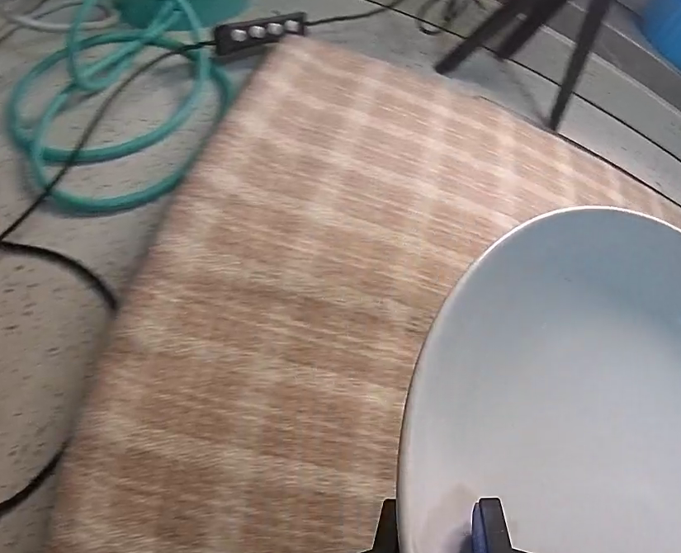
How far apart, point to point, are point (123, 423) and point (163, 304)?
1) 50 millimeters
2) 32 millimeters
1
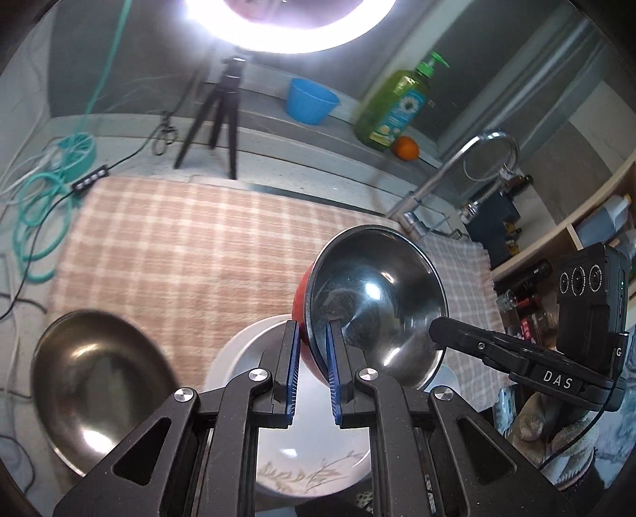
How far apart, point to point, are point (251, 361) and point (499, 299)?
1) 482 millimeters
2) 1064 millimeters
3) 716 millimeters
3
